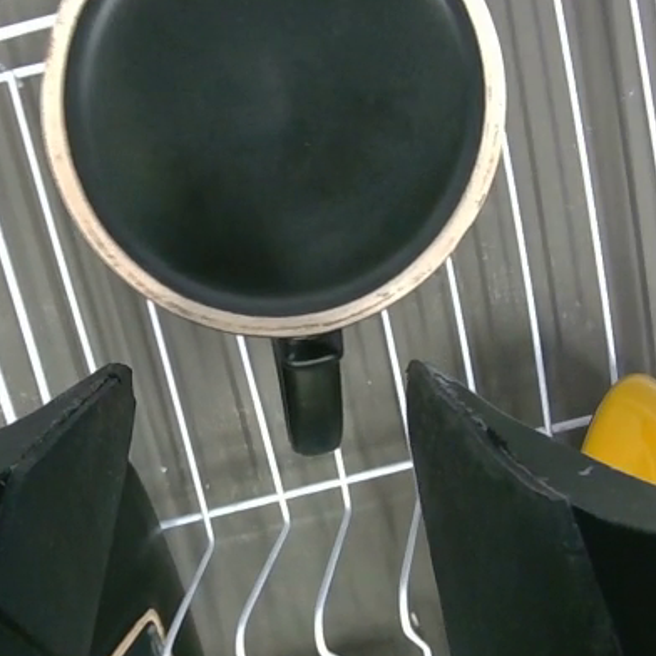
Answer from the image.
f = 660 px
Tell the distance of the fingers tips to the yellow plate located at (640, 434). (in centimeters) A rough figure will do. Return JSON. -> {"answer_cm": 14}
